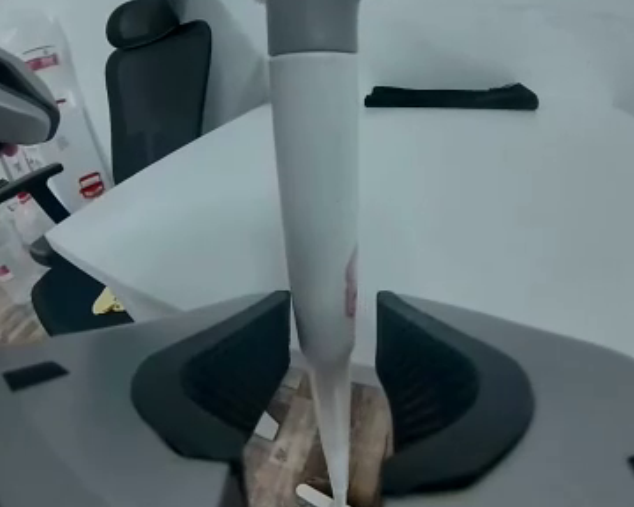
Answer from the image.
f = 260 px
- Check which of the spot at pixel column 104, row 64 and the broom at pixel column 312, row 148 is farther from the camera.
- The spot at pixel column 104, row 64 is farther.
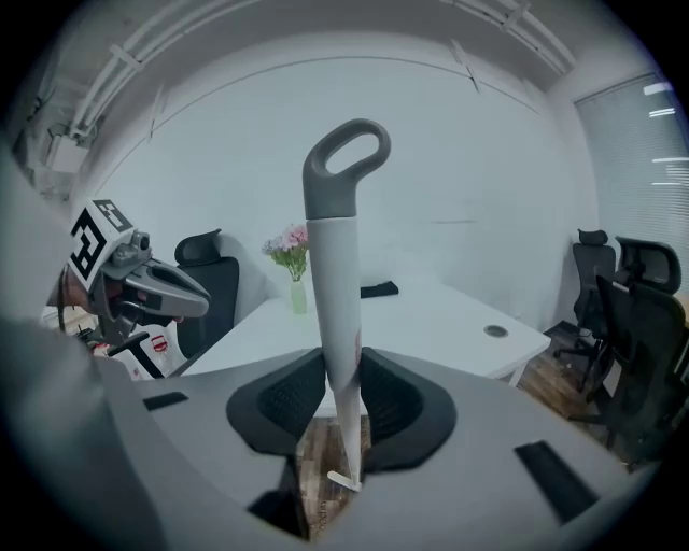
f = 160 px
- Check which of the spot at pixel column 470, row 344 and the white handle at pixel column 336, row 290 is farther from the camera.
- The spot at pixel column 470, row 344 is farther.
